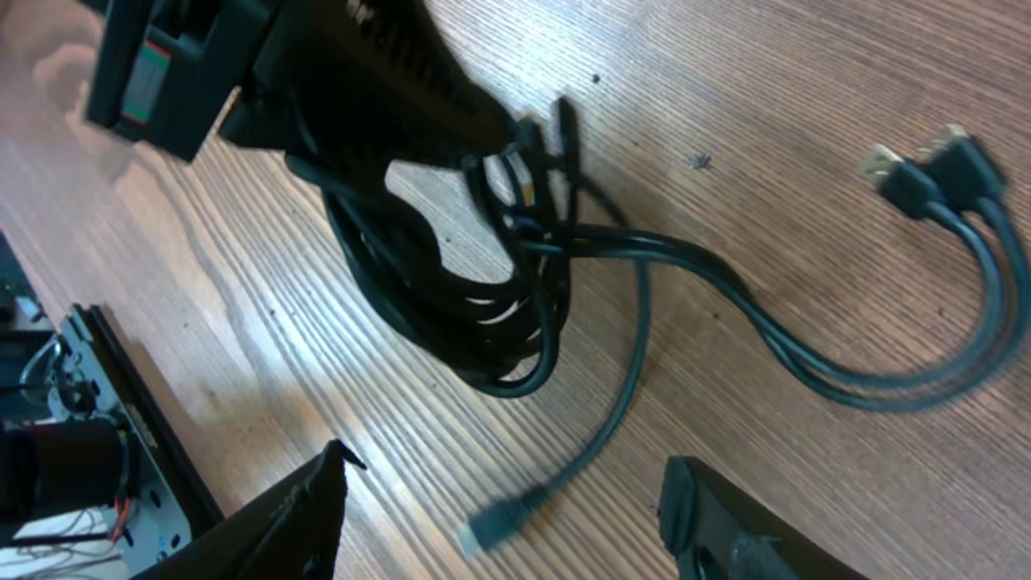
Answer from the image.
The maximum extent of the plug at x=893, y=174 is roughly 4 cm.
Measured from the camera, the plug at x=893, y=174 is 22 cm away.
